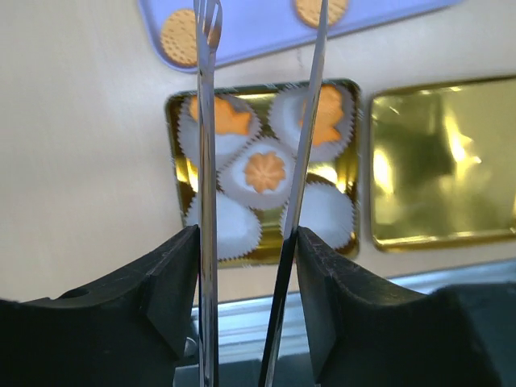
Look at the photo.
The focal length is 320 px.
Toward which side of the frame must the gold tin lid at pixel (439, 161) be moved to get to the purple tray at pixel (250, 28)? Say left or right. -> left
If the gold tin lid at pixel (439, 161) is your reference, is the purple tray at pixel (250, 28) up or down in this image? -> up
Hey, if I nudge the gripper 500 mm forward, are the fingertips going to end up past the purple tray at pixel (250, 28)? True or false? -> True
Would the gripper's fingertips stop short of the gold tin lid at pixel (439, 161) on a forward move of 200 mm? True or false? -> False
